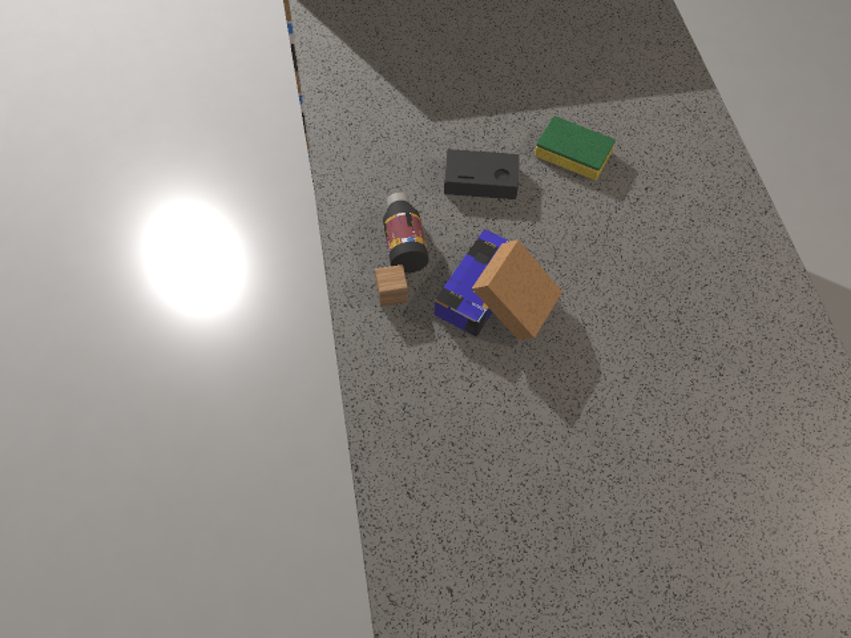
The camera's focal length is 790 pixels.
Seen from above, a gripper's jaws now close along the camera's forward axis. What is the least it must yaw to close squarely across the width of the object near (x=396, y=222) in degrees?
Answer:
80
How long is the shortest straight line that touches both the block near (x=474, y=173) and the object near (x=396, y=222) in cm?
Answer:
5.5
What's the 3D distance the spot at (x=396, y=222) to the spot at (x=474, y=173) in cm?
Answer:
14.5
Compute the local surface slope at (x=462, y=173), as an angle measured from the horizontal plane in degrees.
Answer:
1
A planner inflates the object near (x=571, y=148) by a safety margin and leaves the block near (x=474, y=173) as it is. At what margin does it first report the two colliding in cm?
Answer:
3.3
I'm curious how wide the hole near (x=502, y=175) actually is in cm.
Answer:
2.2
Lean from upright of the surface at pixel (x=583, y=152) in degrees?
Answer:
90
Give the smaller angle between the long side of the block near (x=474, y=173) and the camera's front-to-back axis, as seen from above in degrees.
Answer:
87
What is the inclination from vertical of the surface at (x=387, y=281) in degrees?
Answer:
90
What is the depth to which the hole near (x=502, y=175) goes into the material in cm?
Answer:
0.4
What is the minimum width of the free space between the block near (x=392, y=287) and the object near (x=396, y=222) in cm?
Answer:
0.8
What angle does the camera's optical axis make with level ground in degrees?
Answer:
60
